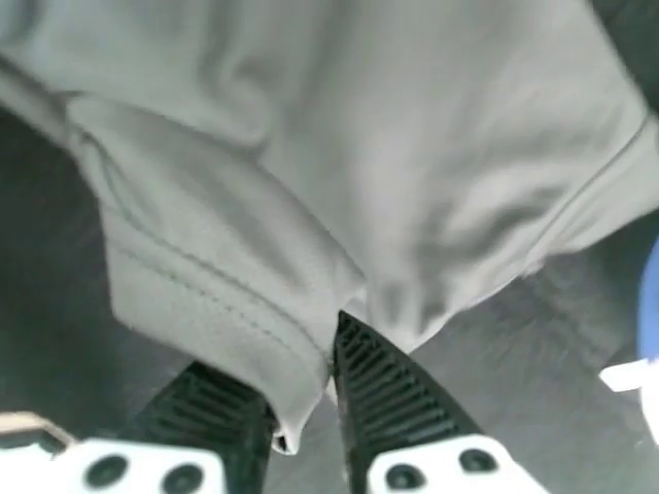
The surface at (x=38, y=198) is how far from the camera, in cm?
17.6 cm
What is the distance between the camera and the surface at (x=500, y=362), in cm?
21.5 cm
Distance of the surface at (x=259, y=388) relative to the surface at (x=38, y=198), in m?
0.131 m
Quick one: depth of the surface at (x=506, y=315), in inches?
8.1 in
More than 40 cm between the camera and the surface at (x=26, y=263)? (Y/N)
N
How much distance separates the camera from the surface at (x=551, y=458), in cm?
23.8 cm
